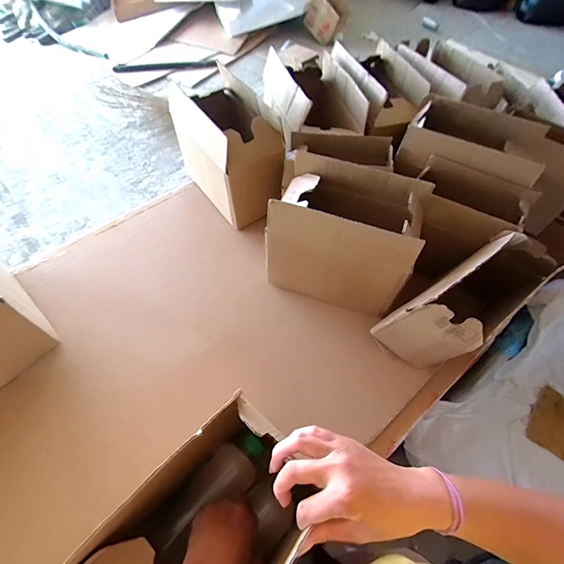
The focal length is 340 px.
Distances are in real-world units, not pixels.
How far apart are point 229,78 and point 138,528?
75.6 cm

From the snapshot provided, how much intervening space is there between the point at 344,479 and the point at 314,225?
323 mm

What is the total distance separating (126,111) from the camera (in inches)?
83.89

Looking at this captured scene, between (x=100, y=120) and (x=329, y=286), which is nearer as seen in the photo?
(x=329, y=286)

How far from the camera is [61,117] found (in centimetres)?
215.3

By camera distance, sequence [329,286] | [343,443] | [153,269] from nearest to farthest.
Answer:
[343,443]
[329,286]
[153,269]

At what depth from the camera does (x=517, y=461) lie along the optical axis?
80.9cm

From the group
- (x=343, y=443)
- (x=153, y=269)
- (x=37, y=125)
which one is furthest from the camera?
(x=37, y=125)

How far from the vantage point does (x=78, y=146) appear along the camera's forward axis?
202.3cm

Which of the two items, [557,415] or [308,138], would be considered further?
[557,415]

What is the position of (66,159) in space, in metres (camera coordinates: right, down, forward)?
(-1.245, -0.711, 1.952)

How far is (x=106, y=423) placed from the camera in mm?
591

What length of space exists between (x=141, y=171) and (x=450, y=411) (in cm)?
191.4

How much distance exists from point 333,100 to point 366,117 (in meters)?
0.151

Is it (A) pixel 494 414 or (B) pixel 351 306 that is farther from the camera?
(A) pixel 494 414

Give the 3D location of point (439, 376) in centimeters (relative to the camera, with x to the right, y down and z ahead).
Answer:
(26.1, 15.7, 56.0)

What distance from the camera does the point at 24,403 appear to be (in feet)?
1.826

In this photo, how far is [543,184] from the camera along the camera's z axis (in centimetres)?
67.7

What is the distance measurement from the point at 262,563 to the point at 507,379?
0.756 m

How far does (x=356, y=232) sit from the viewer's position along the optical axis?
47.6 centimetres

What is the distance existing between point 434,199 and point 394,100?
0.390 m

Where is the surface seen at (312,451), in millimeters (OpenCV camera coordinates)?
(27, 151, 300)

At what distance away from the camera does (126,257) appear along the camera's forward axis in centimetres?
69.5
